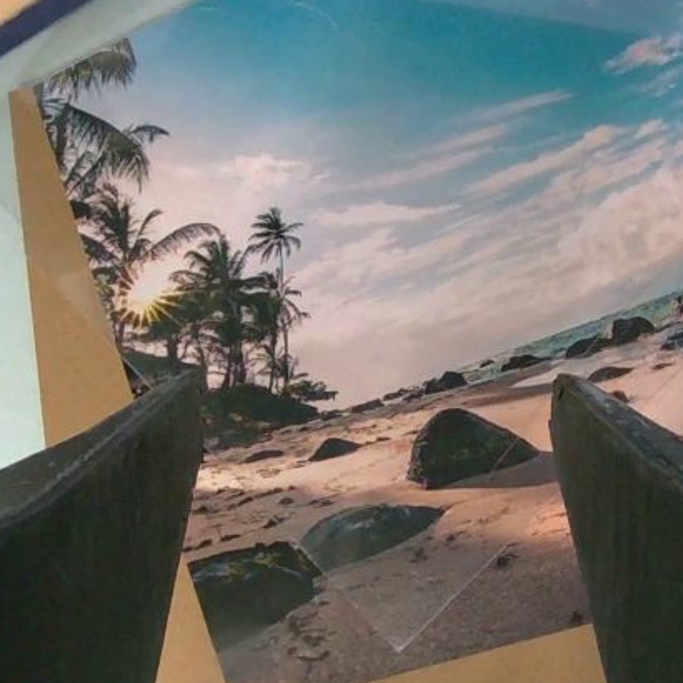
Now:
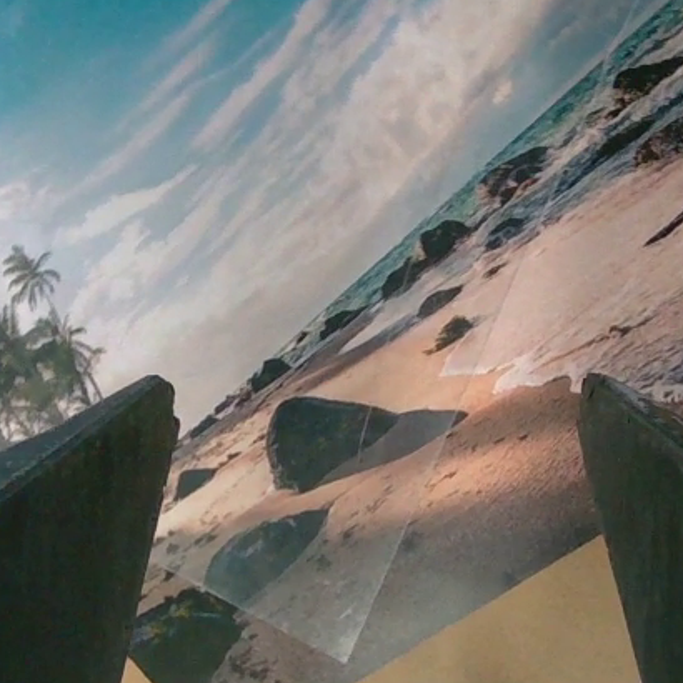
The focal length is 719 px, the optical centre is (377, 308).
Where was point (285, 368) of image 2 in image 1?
[461, 383]
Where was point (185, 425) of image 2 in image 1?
[348, 401]
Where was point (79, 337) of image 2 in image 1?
[292, 297]
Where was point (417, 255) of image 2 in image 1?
[605, 334]
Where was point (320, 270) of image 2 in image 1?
[524, 318]
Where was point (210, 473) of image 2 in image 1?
[354, 447]
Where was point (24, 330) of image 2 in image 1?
[245, 275]
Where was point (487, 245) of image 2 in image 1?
[662, 346]
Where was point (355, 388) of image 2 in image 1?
[512, 418]
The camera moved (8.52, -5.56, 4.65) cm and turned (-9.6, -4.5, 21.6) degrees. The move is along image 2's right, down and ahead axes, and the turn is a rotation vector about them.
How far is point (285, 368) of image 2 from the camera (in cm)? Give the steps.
In image 1: (461, 383)
Lens distortion: small
Without the rotation = (461, 383) rotated by (9.6, 4.5, -21.6) degrees = (517, 218)
Parallax in x = 517 − 285 = 232 px
Pixels from centre = 517 − 377 = 140 px
Depth = (focal length × move right − pixels from centre × move ahead) / parallax = (719 × 8.52 − 140 × 4.65) / 232 = (6125.88 − 651) / 232 = 5474.88 / 232 = 23.6 cm
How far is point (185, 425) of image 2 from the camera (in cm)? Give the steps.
In image 1: (348, 401)
Lens distortion: small
Without the rotation = (348, 401) rotated by (9.6, 4.5, -21.6) degrees = (417, 276)
Parallax in x = 417 − 185 = 232 px
Pixels from centre = 417 − 377 = 40 px
Depth = (focal length × move right − pixels from centre × move ahead) / parallax = (719 × 8.52 − 40 × 4.65) / 232 = (6125.88 − 186) / 232 = 5939.88 / 232 = 25.6 cm
